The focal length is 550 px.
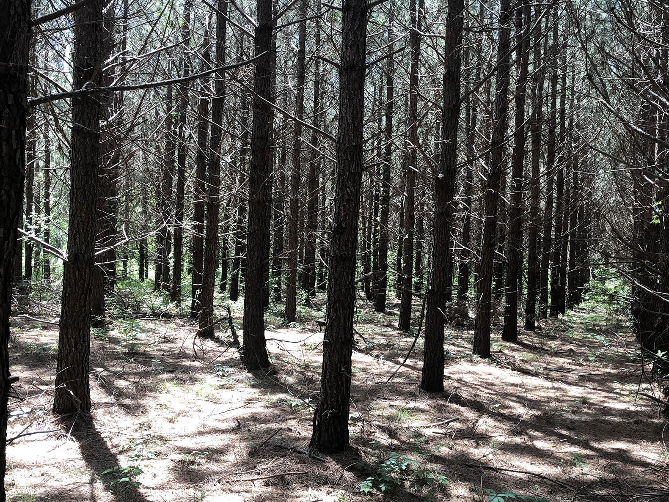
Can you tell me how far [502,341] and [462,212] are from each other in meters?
4.64

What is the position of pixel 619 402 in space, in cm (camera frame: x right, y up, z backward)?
(419, -223, -774)

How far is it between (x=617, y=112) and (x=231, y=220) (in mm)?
8654

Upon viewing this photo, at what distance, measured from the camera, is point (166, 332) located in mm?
12004

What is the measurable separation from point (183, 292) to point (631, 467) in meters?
21.0

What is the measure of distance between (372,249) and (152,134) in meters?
10.5

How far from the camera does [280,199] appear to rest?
15.8 metres

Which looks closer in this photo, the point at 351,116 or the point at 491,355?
the point at 351,116

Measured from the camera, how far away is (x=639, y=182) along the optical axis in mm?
10036

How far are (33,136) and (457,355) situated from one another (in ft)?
30.0

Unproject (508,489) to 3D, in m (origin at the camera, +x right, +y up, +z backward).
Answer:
(1.55, -2.12, -4.71)

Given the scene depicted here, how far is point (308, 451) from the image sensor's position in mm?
5293

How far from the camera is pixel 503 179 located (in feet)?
41.1

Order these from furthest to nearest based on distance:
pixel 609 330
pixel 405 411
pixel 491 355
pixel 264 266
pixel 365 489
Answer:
pixel 609 330 > pixel 491 355 > pixel 264 266 > pixel 405 411 > pixel 365 489

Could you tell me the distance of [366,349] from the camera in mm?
10920

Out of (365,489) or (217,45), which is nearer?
(365,489)

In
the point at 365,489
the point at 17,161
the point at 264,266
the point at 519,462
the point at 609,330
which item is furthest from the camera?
the point at 609,330

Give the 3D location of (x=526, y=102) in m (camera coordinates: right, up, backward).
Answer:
(5.38, 4.16, -15.25)

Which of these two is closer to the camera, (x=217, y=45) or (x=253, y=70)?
(x=253, y=70)

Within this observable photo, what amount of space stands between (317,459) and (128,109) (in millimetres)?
7180

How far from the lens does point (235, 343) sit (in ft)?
31.1

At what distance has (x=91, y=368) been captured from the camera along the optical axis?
818 centimetres

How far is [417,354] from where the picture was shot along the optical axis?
10971 mm
